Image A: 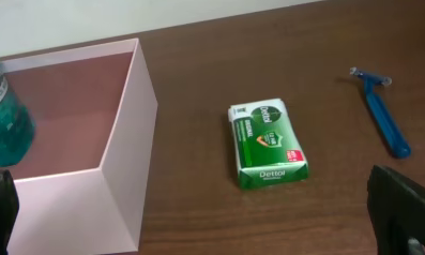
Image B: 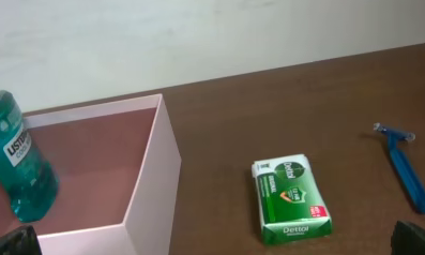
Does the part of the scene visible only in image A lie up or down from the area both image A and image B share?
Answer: down
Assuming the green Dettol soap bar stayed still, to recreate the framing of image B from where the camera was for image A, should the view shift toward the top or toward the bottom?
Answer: toward the top
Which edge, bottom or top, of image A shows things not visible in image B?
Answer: bottom
